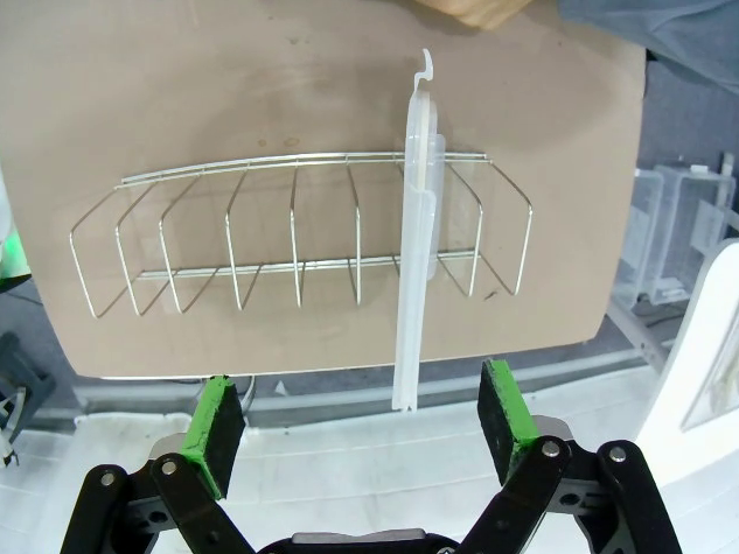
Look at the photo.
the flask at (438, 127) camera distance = No flask visible
can see the rack = Yes
